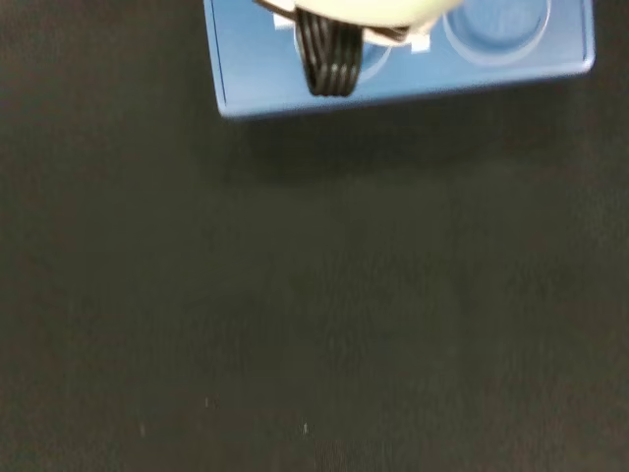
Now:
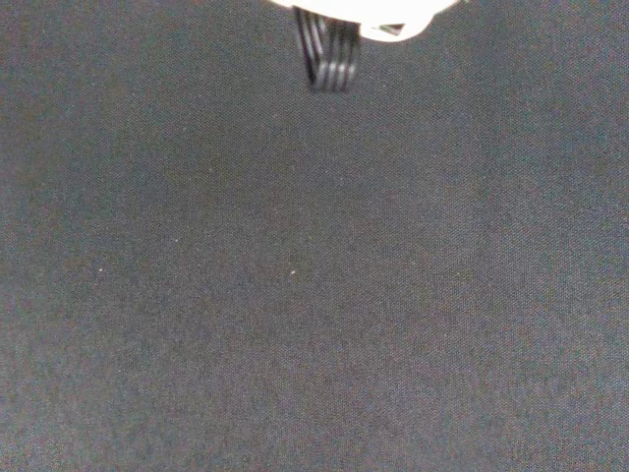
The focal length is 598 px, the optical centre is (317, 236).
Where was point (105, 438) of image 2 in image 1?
out of view
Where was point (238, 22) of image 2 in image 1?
[257, 225]
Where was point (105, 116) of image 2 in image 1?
[151, 301]
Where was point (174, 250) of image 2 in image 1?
[201, 412]
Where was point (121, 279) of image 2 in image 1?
[155, 440]
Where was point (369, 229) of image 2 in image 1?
[366, 388]
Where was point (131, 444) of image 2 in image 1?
out of view
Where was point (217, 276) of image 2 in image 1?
[237, 435]
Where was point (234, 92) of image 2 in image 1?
[253, 278]
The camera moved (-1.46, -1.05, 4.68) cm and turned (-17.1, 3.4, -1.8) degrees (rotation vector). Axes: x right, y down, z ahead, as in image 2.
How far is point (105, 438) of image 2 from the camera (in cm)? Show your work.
In image 1: out of view, so can't triangulate
Depth: about 22.8 cm
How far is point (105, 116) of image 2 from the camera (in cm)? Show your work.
In image 1: (151, 301)
Lens distortion: small
Corrected for the turn = (151, 301) rotated by (17.1, -3.4, 1.8) degrees = (110, 114)
Parallax in x = 110 - 105 = 5 px, too small to triangulate
Depth: about 22.5 cm
